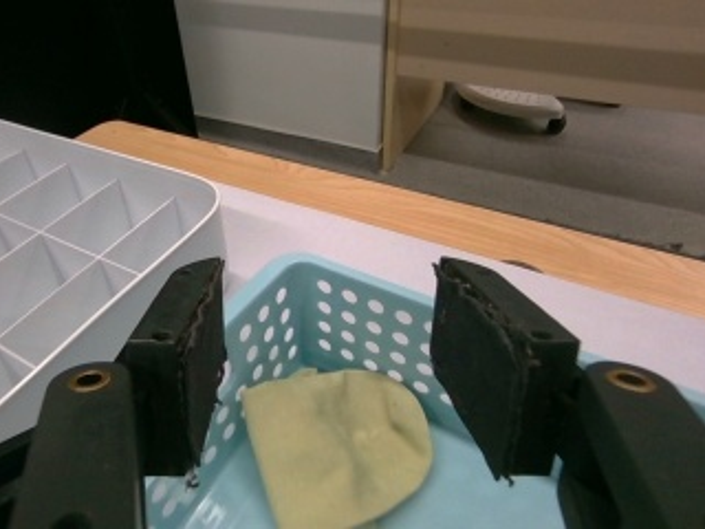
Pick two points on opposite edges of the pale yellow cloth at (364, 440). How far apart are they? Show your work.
Actual span ≈ 8.7 cm
Opposite edges: (261, 466), (426, 425)
Apparent span = √((426 − 261)² + (466 − 425)²) = 170 px
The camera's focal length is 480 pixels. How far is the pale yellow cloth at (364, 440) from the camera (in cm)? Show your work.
Distance = focal length × actual span / apparent span = 480 × 8.7 / 170 = 24.6 cm
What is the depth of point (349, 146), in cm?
159.3
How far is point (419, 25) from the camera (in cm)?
127.3
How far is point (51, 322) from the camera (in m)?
0.291
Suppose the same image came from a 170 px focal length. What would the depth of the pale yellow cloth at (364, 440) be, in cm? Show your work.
Distance = focal length × actual span / apparent span = 170 × 8.7 / 170 = 8.7 cm
